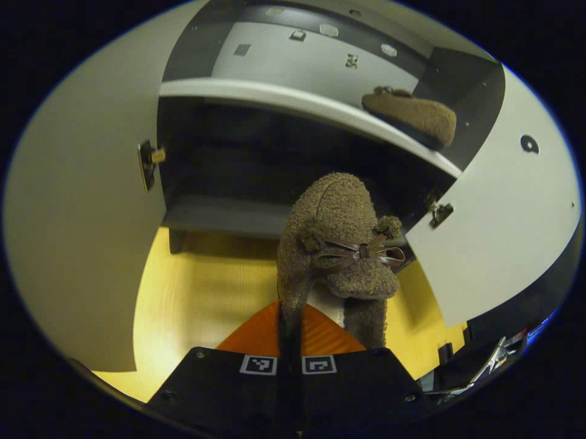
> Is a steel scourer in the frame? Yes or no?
No.
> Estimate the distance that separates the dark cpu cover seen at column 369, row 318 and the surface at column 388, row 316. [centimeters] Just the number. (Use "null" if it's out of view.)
null
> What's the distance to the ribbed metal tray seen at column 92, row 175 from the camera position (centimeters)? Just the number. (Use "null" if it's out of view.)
null
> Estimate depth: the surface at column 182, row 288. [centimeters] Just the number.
27.8
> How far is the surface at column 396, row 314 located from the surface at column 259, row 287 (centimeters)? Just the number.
32.1
